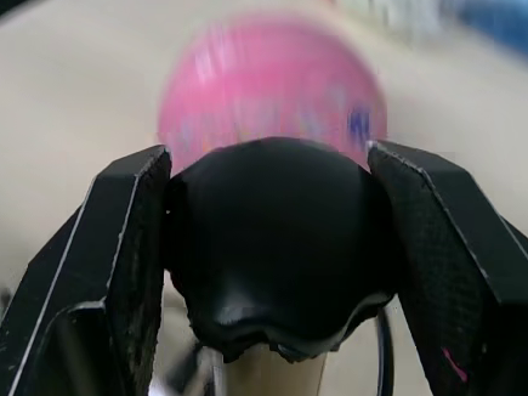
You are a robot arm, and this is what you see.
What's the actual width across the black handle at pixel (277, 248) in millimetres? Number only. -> 40
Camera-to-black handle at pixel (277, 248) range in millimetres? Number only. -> 75
